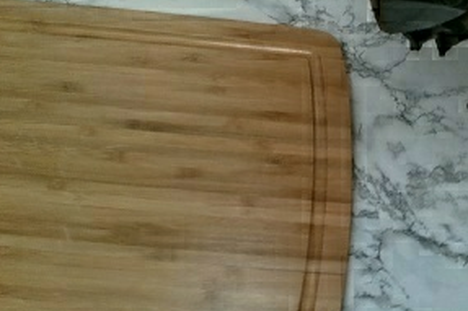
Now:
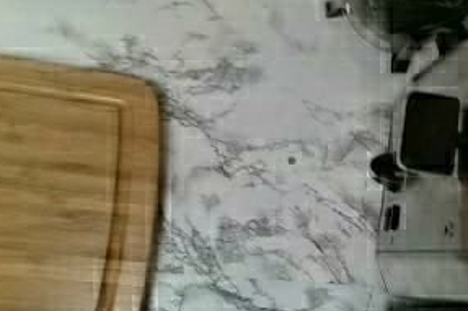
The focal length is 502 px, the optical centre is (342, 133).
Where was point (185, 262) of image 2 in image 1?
[379, 208]
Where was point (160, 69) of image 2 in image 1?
[335, 24]
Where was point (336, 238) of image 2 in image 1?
out of view
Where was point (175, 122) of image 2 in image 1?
[354, 74]
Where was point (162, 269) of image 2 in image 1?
[358, 214]
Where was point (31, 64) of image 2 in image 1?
[225, 22]
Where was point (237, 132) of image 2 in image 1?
[414, 81]
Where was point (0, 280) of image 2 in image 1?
[217, 223]
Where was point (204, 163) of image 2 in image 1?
[386, 112]
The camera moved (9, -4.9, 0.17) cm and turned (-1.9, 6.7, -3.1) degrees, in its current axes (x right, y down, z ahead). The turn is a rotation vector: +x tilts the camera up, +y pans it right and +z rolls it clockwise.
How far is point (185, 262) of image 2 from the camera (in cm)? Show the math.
In image 1: (379, 208)
Lens distortion: small
Without the rotation = (379, 208) rotated by (1.9, -6.7, 3.1) degrees = (317, 191)
Disparity in x = 317 - 185 = 132 px
Pixels from centre = 317 - 342 = -25 px
Depth = (focal length * move right - pixels from centre * move ahead) / disparity = (502 * 9 - (-25) * 0.17) / 132 = (4518 - (-4.25)) / 132 = 4522.25 / 132 = 34.3 cm
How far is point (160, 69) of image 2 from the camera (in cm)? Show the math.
In image 1: (335, 24)
Lens distortion: small
Without the rotation = (335, 24) rotated by (1.9, -6.7, 3.1) degrees = (282, 4)
Disparity in x = 282 - 160 = 122 px
Pixels from centre = 282 - 342 = -60 px
Depth = (focal length * move right - pixels from centre * move ahead) / disparity = (502 * 9 - (-60) * 0.17) / 122 = (4518 - (-10.2)) / 122 = 4528.2 / 122 = 37.1 cm
